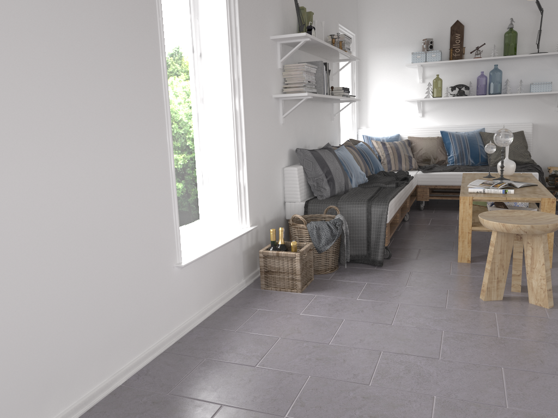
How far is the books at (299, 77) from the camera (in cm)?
382.0
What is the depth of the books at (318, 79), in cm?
395.8
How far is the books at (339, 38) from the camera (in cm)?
480.7
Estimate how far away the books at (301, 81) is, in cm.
382.0
